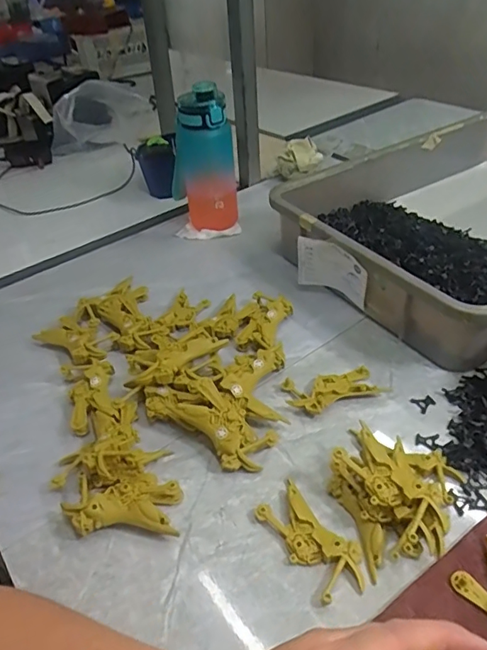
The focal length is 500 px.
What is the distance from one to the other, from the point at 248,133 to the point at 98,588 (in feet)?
2.419

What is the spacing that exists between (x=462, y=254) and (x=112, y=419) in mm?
496

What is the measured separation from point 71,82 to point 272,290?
2.400 feet

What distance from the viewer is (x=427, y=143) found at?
82.2 centimetres

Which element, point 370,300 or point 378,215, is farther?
point 378,215

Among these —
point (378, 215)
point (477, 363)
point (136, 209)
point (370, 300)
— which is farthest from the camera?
point (136, 209)

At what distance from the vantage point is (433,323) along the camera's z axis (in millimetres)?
529

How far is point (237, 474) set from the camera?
465 millimetres

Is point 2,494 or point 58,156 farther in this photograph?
point 58,156

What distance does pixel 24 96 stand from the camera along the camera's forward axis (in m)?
1.224

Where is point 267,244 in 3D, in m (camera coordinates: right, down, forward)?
(0.038, -0.125, 0.777)

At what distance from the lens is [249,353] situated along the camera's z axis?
23.17 inches

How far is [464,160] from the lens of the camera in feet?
2.963

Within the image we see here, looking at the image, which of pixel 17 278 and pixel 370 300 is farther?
pixel 17 278

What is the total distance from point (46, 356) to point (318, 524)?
390 millimetres

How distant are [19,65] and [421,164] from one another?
1.125m

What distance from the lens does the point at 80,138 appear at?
3.738 feet

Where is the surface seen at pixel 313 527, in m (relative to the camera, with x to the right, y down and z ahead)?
(0.057, 0.167, 0.413)

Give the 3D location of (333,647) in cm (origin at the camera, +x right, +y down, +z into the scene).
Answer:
(3.9, 14.1, 22.0)

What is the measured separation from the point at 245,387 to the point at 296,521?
0.149m

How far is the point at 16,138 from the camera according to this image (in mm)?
1304

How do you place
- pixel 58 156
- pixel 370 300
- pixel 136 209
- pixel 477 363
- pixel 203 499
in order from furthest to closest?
pixel 58 156 > pixel 136 209 > pixel 370 300 > pixel 477 363 > pixel 203 499

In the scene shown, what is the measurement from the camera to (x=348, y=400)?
20.58 inches
